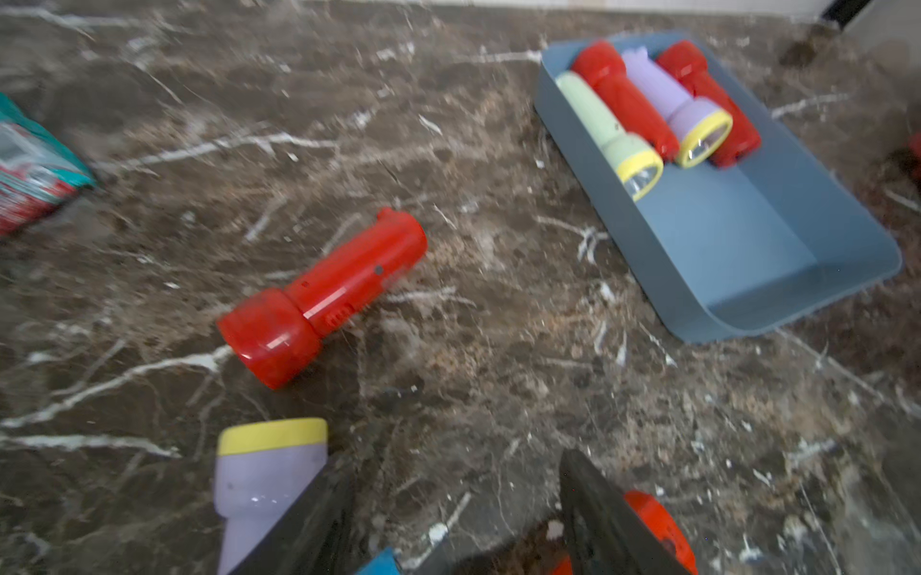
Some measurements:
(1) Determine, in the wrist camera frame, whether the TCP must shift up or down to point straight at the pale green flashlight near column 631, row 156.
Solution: up
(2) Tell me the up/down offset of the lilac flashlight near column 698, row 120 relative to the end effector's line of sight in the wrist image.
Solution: 82 millimetres up
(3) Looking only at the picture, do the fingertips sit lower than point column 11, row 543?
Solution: no
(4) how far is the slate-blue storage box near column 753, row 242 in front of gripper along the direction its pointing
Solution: 198 millimetres
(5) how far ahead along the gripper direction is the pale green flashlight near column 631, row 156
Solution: 188 millimetres
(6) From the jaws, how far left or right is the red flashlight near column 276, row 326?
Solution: 90 millimetres to the left
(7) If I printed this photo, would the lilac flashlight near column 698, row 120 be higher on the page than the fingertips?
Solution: yes
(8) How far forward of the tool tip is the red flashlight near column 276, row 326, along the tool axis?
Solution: 73 millimetres
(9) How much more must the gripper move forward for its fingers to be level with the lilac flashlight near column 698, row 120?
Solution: 232 millimetres
